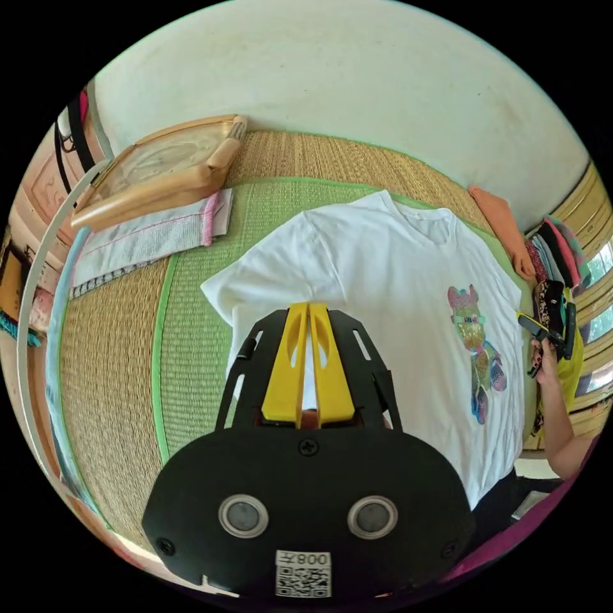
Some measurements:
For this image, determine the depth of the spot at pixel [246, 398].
Around 6.4 centimeters.
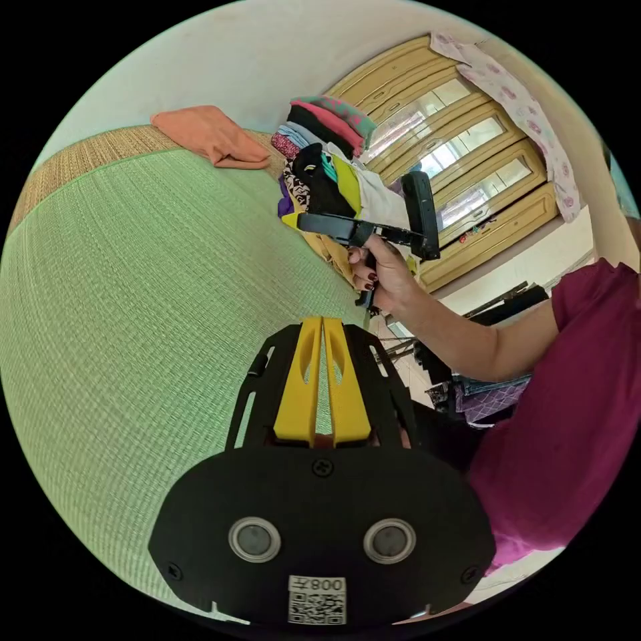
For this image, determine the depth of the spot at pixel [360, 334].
Around 10.7 centimeters.
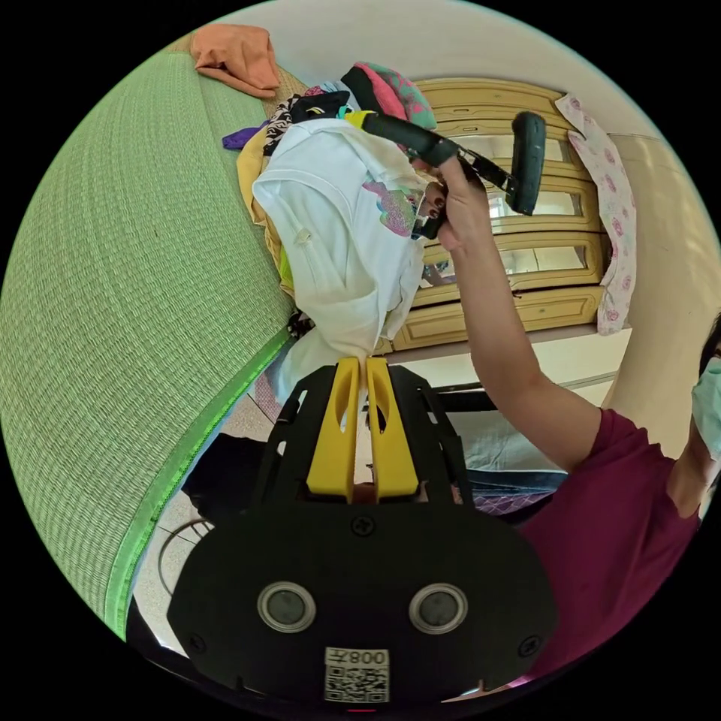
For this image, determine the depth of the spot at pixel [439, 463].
Around 6.7 centimeters.
